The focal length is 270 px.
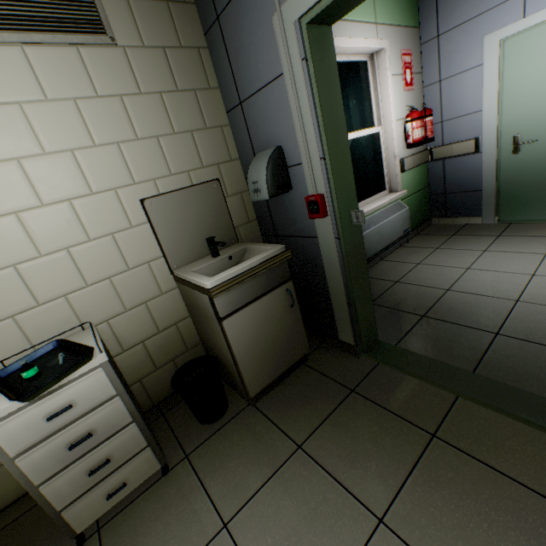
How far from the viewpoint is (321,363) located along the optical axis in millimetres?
2121

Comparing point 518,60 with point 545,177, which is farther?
point 545,177

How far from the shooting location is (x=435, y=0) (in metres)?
3.28

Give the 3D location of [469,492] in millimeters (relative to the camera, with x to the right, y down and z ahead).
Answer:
(838, 936, 1163)

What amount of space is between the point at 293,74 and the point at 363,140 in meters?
2.11

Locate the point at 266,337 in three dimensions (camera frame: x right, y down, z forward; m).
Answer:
(-0.04, 0.43, 1.84)

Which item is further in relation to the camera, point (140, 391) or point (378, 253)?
point (378, 253)

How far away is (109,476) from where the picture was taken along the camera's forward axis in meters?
1.39

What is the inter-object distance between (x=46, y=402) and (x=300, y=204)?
5.61 feet

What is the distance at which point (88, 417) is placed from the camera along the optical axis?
129cm

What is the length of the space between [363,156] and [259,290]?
8.18 ft

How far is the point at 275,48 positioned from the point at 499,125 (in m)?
3.31

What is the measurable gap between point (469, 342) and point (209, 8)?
284cm

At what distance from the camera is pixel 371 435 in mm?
1498

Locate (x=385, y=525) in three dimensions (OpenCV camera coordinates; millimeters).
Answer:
(468, 1051, 1139)

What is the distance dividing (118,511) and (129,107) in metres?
2.32

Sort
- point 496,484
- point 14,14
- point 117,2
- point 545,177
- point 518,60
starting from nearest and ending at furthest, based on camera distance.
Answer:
point 496,484 < point 14,14 < point 117,2 < point 518,60 < point 545,177

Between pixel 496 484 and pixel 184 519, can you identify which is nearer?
pixel 496 484

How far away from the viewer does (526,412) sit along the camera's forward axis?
1.37 m

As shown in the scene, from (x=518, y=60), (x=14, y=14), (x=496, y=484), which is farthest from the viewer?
(x=518, y=60)

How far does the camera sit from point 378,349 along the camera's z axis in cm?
206

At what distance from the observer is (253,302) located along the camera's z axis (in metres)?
1.74

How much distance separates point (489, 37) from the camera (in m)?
3.06
